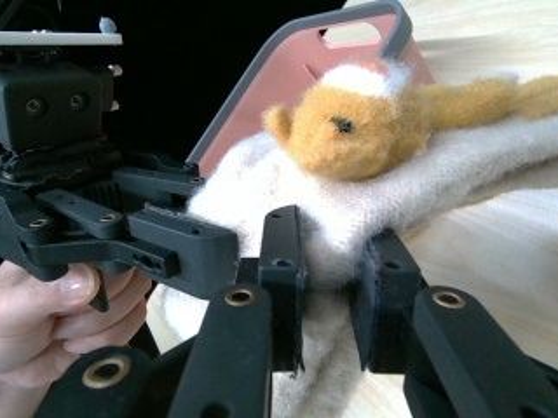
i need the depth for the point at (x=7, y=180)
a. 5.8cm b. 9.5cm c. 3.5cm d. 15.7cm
d.
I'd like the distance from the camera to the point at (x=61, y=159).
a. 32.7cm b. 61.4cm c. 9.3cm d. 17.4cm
d.
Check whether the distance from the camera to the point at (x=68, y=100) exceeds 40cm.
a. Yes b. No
b.
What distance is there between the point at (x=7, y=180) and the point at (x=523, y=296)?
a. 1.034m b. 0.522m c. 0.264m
c.
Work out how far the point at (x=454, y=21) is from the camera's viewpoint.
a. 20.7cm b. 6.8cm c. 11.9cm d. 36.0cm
d.
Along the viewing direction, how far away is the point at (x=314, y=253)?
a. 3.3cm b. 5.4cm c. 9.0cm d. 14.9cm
c.
